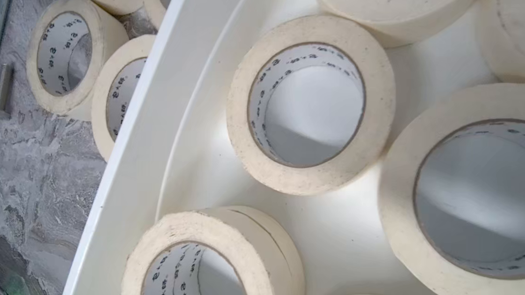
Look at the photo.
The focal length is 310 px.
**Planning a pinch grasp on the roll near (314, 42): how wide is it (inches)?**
Roughly 4.6 in.

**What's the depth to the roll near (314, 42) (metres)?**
Roughly 0.217 m.

